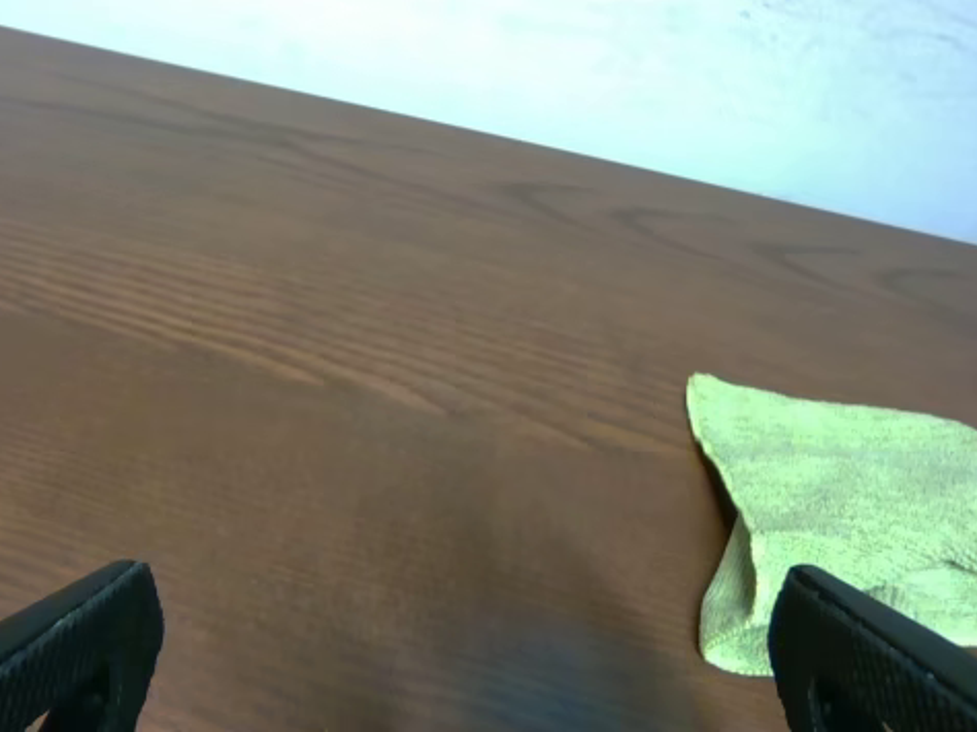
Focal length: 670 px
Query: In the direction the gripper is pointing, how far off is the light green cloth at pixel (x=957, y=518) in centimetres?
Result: roughly 18.7cm
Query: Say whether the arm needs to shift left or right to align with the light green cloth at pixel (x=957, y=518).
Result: right
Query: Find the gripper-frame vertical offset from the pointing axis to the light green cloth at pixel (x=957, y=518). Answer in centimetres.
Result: down by 13.9cm
